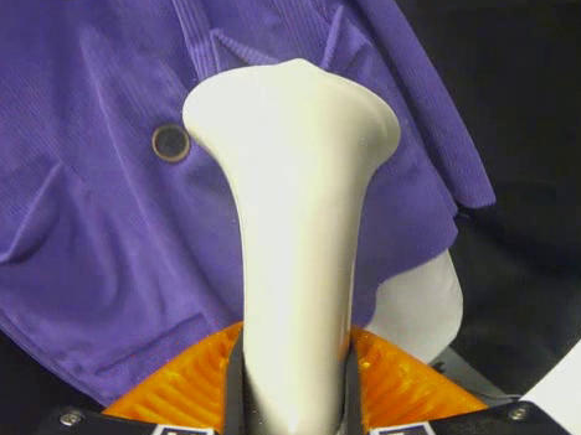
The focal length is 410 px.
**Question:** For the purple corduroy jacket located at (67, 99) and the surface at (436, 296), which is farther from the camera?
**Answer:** the surface at (436, 296)

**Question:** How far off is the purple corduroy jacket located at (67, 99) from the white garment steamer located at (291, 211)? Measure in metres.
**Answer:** approximately 0.164 m

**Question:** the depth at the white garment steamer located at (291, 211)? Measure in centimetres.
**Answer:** approximately 12.5 cm

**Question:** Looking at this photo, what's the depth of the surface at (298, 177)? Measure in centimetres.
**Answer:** approximately 12.6 cm

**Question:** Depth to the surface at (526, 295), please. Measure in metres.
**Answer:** approximately 0.912 m

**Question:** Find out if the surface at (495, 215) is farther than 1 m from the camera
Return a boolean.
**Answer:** false

